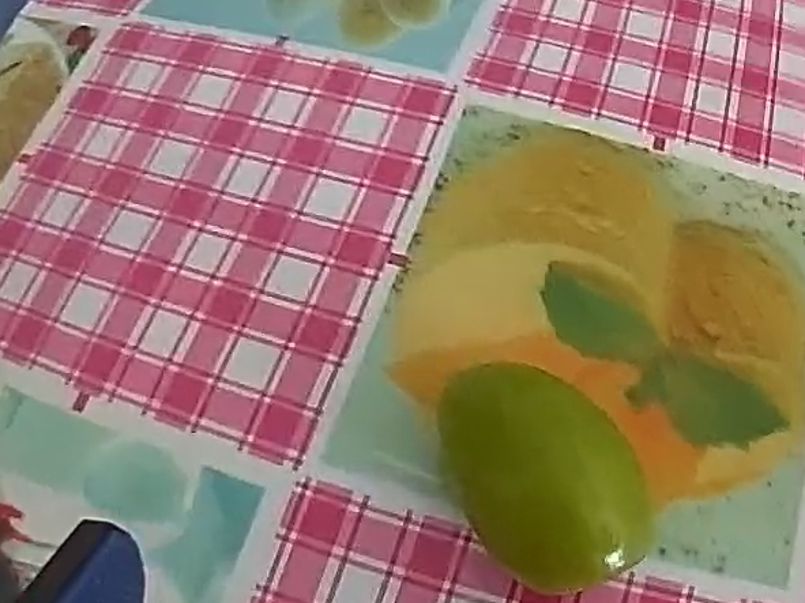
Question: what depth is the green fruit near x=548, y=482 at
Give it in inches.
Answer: Approx. 6.3 in

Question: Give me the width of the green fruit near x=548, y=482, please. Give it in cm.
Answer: Approx. 3.7 cm

